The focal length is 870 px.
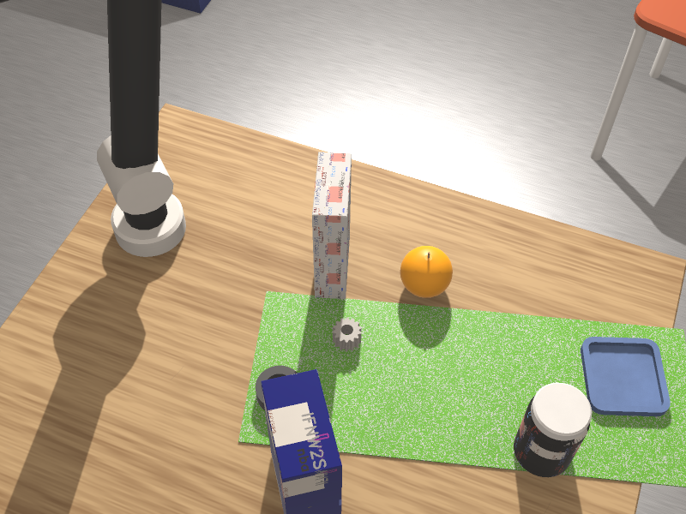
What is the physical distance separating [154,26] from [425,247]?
408 millimetres

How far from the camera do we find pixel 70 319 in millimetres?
1061

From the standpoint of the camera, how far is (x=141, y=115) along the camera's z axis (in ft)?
3.122

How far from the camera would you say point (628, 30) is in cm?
256.7

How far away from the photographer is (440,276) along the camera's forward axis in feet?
3.421

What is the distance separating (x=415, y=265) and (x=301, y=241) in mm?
170

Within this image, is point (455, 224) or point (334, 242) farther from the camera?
point (455, 224)

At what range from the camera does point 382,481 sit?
3.097 feet

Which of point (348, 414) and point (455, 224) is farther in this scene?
point (455, 224)

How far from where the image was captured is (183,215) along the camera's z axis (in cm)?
112.8

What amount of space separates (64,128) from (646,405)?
1.787m

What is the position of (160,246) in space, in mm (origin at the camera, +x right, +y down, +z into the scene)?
(-230, -14, 1102)

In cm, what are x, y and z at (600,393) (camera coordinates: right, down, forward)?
(29.6, 15.7, 100.2)

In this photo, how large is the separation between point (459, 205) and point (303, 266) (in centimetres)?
23.1

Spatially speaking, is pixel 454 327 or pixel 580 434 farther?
pixel 454 327

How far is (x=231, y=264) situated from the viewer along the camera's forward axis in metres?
1.111

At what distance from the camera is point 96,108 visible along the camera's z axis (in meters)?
2.361
